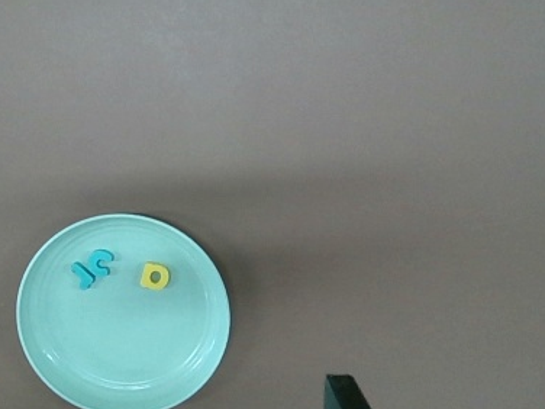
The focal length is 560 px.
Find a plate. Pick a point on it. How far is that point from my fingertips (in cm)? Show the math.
Where the fingertips would meet: at (160, 387), depth: about 16.4 cm
Plate: at (122, 348), depth: about 54.3 cm
Forward = object depth - fingertip depth = 54.3 - 16.4 = 37.9 cm
Right of the fingertips: about -6.1 cm
Down from the fingertips: about 10.6 cm
Straight-line distance = sqrt(forward^2 + right^2 + down^2) = sqrt(37.9^2 + (-6.1)^2 + 10.6^2) = 39.8 cm
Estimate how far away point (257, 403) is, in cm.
55.4
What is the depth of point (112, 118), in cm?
51.7
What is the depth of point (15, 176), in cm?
52.6
